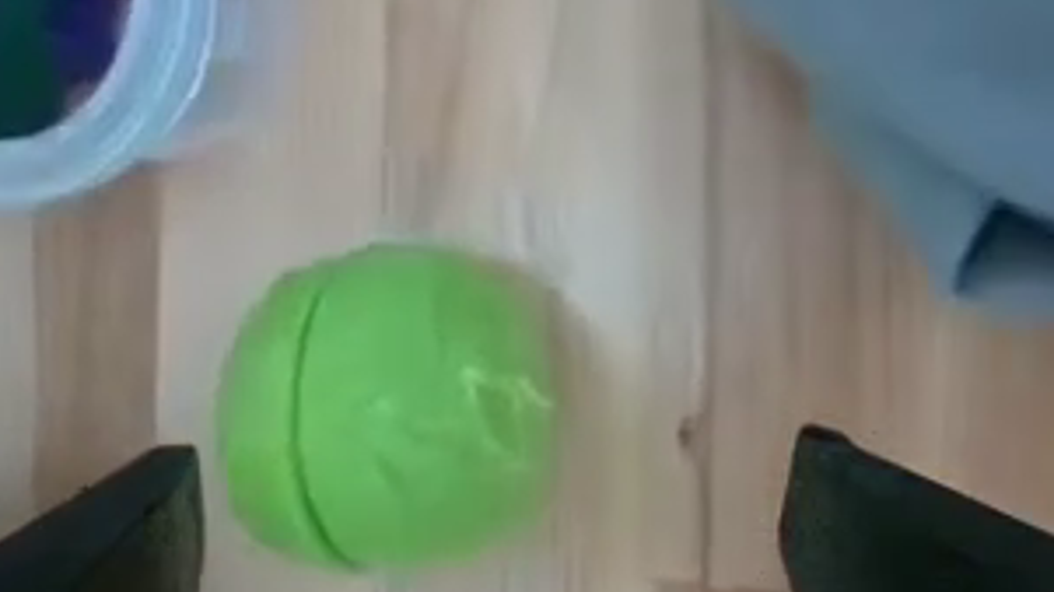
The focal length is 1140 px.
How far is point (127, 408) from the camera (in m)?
0.213
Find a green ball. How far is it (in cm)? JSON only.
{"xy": [386, 408], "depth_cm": 15.6}
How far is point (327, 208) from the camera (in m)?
0.201
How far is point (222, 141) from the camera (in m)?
0.208
